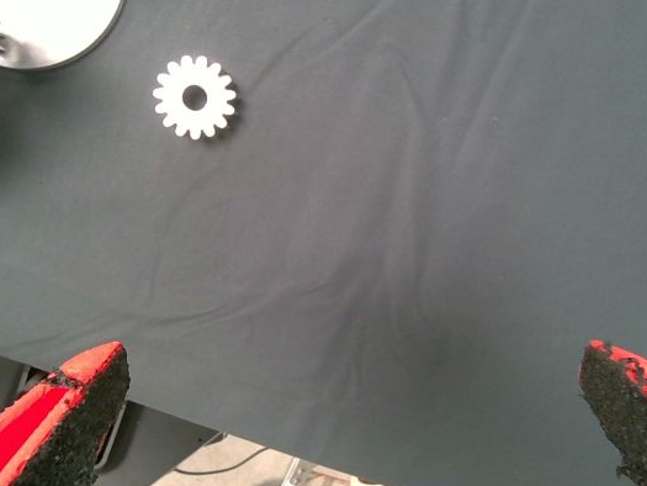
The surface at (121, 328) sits 35.8 centimeters from the camera.
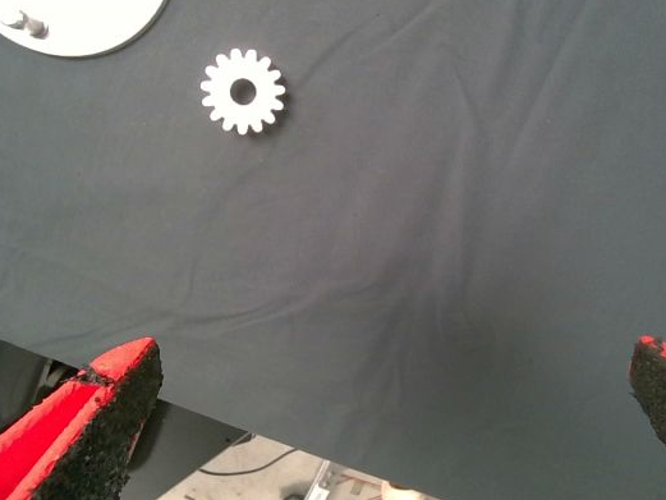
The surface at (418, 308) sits 37.2 centimeters from the camera.
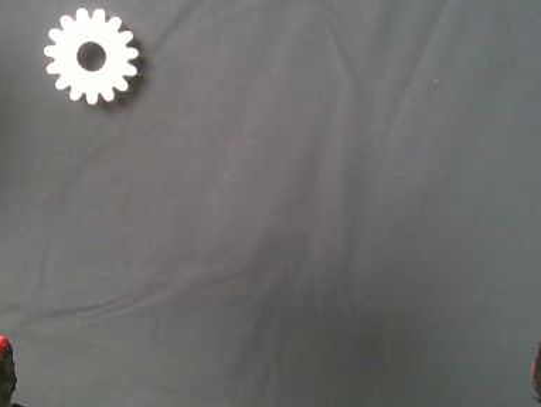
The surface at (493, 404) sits 40.7 centimeters from the camera.
